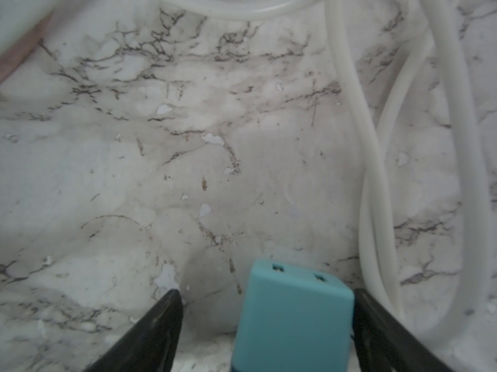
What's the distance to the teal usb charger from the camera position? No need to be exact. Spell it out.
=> Seven centimetres
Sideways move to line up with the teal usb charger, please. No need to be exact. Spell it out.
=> Right by one centimetre
